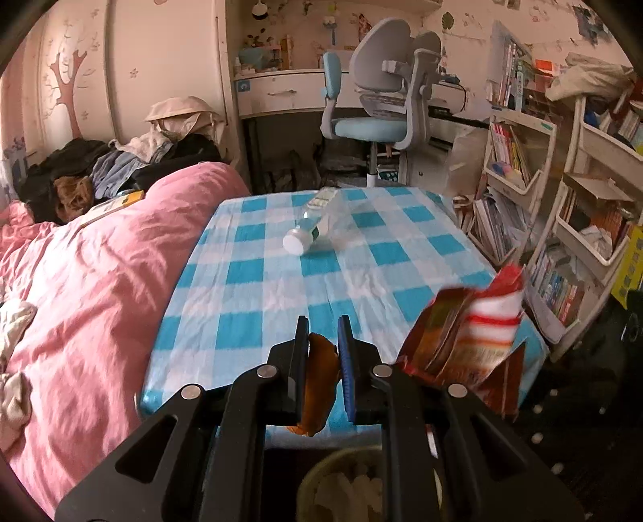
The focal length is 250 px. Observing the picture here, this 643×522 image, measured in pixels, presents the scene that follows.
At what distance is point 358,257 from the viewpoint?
1.241 ft

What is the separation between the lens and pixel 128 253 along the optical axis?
336mm

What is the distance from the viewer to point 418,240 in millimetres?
409

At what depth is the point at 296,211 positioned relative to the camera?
49.8 cm

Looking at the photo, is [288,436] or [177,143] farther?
[177,143]

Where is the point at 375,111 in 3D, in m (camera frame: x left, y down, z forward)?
(-0.199, -0.536, 0.756)

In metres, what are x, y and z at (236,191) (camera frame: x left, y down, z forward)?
(0.238, -0.201, 0.664)

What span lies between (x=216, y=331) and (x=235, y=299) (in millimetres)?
56

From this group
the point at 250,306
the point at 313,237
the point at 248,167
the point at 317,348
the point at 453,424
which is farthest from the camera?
the point at 248,167

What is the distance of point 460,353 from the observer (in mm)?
105

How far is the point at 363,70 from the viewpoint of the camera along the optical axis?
639 mm

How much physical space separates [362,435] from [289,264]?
0.257m

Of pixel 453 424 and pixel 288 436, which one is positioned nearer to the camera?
pixel 453 424

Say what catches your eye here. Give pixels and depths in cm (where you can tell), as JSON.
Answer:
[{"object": "bin", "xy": [342, 486]}, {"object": "checked table", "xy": [249, 281], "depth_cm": 34.3}, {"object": "brown peel", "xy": [320, 386], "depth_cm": 9.6}]

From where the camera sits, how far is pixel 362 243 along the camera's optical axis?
1.330 feet

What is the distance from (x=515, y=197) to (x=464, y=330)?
912 millimetres

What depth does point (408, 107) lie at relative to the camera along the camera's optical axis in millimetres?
678

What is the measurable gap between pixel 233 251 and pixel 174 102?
80.8 centimetres
